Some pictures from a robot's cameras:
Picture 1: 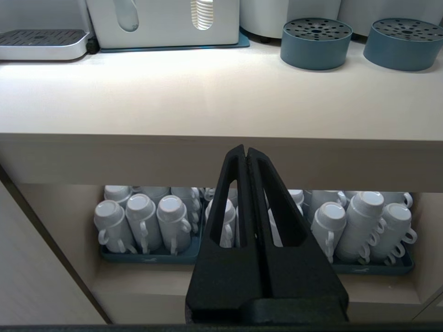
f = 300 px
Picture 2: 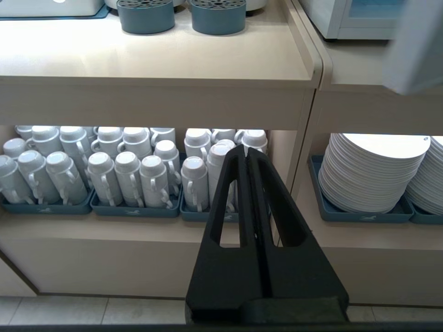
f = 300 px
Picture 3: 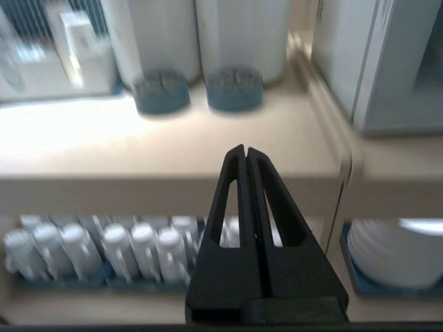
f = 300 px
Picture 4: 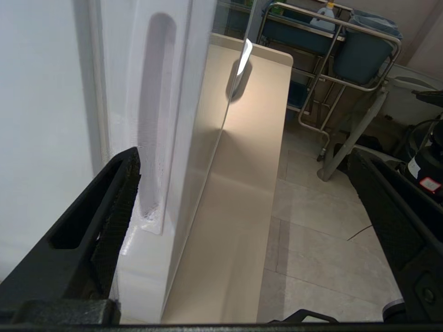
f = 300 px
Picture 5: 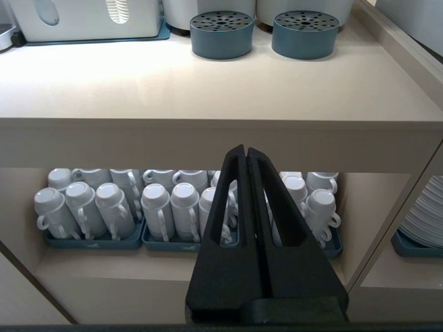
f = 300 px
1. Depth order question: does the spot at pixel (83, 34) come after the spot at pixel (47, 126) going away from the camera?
Yep
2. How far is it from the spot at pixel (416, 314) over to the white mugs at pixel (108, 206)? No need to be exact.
0.90 m
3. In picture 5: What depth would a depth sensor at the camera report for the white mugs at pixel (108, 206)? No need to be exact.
0.77 m
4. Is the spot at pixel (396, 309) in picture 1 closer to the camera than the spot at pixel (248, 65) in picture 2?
Nope
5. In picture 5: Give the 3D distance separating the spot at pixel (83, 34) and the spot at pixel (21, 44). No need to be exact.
0.13 m
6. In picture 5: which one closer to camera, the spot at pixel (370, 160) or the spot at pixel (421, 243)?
The spot at pixel (370, 160)
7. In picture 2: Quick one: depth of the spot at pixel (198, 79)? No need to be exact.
0.49 m
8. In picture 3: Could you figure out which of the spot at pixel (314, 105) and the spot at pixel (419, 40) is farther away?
The spot at pixel (314, 105)
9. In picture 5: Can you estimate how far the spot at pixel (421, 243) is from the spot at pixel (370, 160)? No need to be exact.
0.52 m
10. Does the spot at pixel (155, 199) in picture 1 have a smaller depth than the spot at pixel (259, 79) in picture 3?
Nope
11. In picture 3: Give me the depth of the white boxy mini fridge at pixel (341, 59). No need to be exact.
0.57 m
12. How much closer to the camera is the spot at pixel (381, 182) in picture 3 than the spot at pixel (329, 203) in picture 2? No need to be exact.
0.50 m
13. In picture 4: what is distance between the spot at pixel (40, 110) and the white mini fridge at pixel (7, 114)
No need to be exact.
0.02 m
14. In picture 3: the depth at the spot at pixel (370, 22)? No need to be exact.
0.45 m
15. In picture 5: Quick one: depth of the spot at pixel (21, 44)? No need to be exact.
0.63 m
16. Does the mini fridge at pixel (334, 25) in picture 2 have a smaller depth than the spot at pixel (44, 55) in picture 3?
Yep
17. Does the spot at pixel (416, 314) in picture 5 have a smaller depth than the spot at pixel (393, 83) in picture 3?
Nope
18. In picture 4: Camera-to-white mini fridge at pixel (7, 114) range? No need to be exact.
0.15 m
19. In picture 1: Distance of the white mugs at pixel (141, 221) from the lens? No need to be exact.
0.72 m
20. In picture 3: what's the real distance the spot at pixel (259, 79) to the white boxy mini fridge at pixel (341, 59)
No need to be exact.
0.16 m
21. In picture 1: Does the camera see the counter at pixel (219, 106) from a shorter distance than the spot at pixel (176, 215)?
Yep
